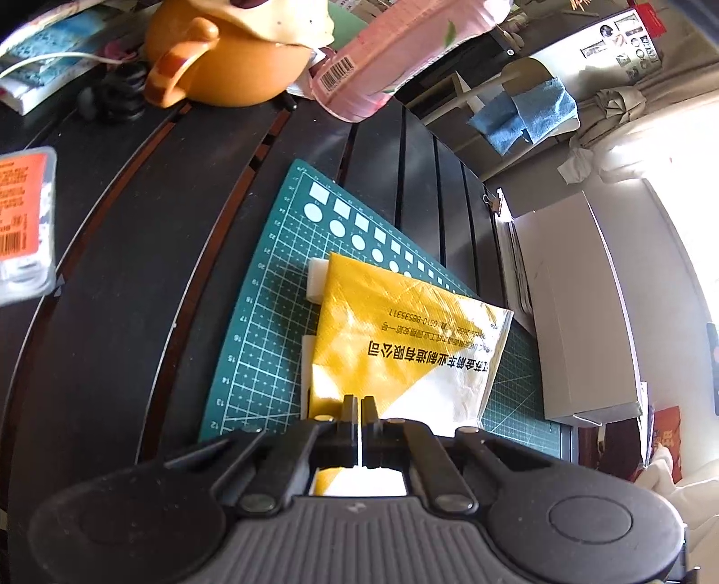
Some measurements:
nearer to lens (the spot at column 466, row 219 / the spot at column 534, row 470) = The spot at column 534, row 470
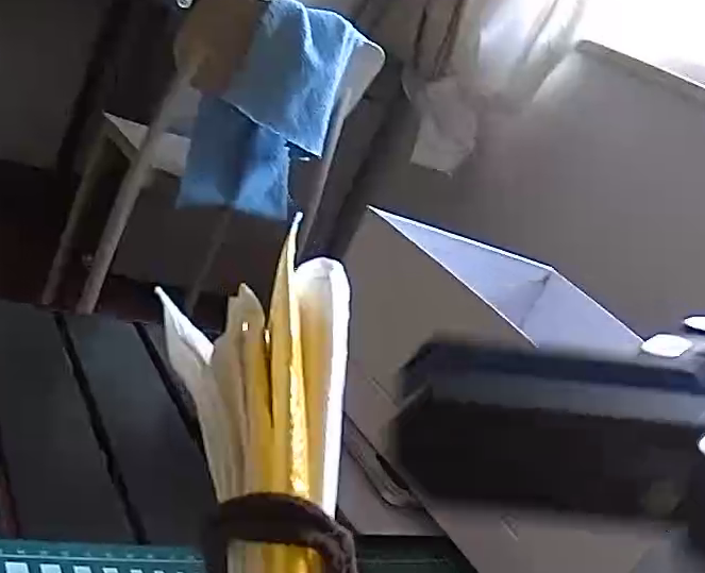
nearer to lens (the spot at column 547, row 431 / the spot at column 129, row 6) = The spot at column 547, row 431
